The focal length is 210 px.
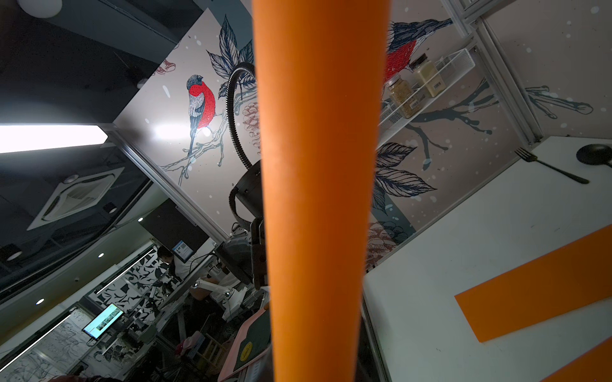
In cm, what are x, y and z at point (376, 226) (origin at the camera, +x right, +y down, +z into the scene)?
(26.4, 13.3, 81.2)

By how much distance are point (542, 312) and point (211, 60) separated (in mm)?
968

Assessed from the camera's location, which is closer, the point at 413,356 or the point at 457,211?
the point at 413,356

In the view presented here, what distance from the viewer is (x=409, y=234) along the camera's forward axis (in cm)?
81.4

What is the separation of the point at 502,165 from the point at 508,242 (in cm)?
36.6

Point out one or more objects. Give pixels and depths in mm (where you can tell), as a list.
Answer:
- white table [464, 237]: 590 mm
- black spoon [594, 154]
- black fork [551, 166]: 559 mm
- orange strip [536, 287]: 403 mm
- orange paper [317, 185]

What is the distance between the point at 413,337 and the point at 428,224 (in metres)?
0.367

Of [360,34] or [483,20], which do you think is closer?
[360,34]

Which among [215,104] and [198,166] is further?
[198,166]

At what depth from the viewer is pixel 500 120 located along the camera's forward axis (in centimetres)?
70.4

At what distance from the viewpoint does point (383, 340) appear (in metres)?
0.542

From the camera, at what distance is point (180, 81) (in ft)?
2.284

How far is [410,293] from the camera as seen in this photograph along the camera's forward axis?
583 millimetres

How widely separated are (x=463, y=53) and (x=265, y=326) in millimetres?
729

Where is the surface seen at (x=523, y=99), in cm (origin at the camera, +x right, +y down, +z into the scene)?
(66.4, -25.5, 65.9)

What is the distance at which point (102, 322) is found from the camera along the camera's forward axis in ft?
8.715

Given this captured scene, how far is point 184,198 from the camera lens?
0.778 metres

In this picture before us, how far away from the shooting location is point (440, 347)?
443 mm
